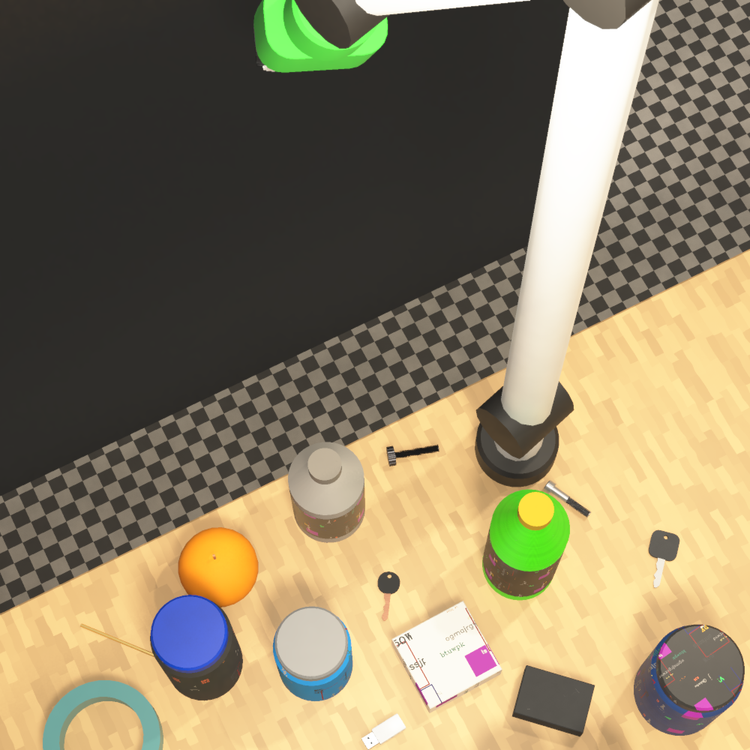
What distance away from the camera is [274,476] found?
90.00 inches

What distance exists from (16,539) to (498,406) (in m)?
1.00

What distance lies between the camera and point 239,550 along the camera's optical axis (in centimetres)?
151.4

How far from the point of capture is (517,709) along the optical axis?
150.0cm

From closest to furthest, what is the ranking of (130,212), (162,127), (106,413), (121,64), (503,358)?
1. (121,64)
2. (162,127)
3. (130,212)
4. (106,413)
5. (503,358)

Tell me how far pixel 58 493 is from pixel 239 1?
3.197 feet

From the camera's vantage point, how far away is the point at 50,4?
137.6cm

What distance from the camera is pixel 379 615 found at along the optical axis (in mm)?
1555

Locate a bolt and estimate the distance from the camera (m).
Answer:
[408,453], 1.599 m

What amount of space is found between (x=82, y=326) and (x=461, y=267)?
2.081ft

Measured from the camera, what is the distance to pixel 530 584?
1.50m

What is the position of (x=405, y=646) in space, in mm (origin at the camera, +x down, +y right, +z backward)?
(249, 28, -1518)

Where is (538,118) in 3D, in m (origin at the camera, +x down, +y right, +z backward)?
(-0.317, 0.202, -2.038)

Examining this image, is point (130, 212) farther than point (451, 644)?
Yes

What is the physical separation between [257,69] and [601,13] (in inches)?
32.21

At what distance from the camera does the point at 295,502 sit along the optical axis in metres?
1.50

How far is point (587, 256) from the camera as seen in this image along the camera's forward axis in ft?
3.81

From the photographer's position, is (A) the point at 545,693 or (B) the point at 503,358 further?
(B) the point at 503,358
